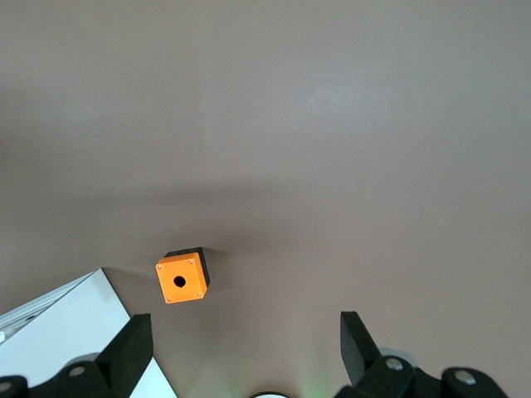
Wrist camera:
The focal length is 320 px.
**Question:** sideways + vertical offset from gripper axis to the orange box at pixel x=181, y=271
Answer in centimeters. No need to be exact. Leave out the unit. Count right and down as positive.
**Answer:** -14, 11

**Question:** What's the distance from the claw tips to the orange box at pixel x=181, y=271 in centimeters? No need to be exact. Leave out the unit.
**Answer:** 44

